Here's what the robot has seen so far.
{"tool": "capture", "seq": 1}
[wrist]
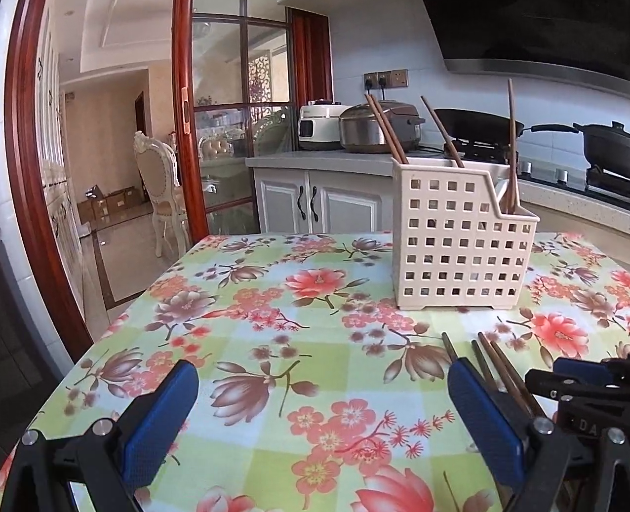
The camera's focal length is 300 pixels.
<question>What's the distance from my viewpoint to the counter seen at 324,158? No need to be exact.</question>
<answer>39in</answer>
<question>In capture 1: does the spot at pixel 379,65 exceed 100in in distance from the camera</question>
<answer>no</answer>
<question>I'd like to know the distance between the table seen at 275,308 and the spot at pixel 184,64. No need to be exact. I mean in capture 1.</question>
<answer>51in</answer>
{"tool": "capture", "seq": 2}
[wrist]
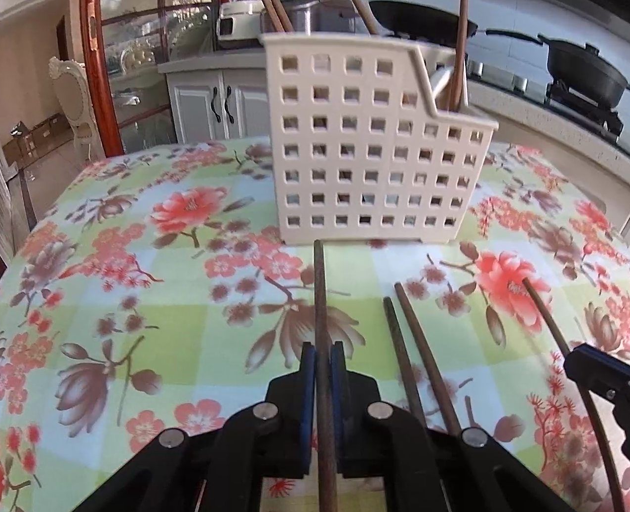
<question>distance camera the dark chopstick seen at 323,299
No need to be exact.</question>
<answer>7in</answer>
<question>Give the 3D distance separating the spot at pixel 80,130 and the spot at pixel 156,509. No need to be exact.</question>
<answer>102in</answer>
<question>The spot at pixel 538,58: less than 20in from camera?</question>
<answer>no</answer>
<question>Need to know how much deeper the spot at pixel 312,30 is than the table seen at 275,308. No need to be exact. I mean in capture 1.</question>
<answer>43in</answer>
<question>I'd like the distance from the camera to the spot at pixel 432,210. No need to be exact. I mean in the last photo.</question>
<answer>8in</answer>
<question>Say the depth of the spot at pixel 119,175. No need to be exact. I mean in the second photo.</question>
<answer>13in</answer>
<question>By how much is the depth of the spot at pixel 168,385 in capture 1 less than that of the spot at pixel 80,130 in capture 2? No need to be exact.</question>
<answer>61in</answer>
